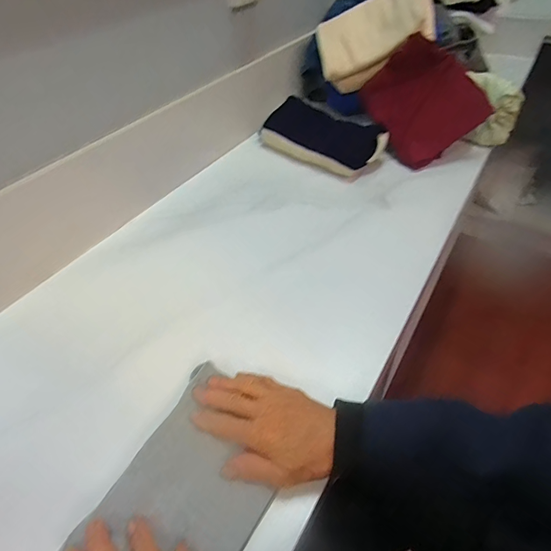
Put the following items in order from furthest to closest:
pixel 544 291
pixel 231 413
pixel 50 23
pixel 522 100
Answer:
pixel 544 291, pixel 50 23, pixel 522 100, pixel 231 413

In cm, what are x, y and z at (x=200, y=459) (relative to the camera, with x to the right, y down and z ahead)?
(-7.0, 17.4, 35.4)

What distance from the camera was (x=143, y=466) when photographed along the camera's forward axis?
1.161 ft

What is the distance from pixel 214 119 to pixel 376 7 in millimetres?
437

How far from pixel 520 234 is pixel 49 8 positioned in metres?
1.656

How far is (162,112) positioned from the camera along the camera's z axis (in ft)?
2.949

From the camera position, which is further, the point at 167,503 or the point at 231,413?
the point at 231,413

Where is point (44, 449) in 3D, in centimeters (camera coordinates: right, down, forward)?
(-26.7, 20.1, 43.4)

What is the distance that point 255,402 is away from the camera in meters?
0.379

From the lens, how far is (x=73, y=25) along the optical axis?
29.81 inches

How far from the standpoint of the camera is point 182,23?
31.24 inches

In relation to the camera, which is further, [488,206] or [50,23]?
[488,206]

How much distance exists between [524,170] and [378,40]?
43.00 inches

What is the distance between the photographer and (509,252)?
1561 mm

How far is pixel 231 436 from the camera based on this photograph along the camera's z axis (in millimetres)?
363

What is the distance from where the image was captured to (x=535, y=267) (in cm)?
152.8

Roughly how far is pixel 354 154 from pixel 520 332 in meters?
1.365

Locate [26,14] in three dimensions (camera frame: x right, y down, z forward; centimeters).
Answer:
(-47.7, -50.1, 71.9)

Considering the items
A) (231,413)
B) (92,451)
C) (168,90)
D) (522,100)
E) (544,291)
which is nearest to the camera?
(231,413)

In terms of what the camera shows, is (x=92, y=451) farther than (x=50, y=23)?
No

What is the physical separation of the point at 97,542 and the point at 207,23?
0.906 metres

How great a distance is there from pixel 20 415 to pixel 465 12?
1.189 metres

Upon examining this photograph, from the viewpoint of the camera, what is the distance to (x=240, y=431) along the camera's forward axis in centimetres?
36.3
